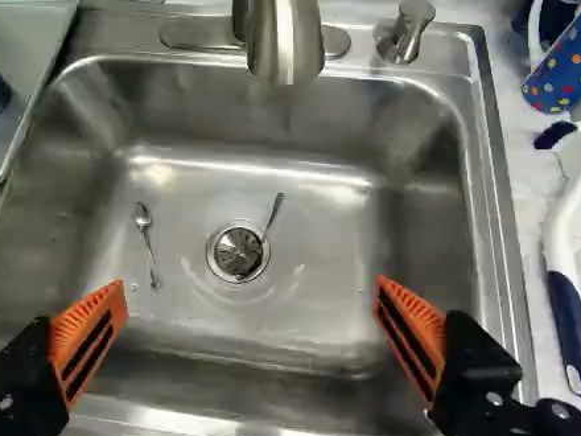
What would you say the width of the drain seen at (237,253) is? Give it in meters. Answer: around 0.106 m
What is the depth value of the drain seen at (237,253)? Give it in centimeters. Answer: around 54.3 cm
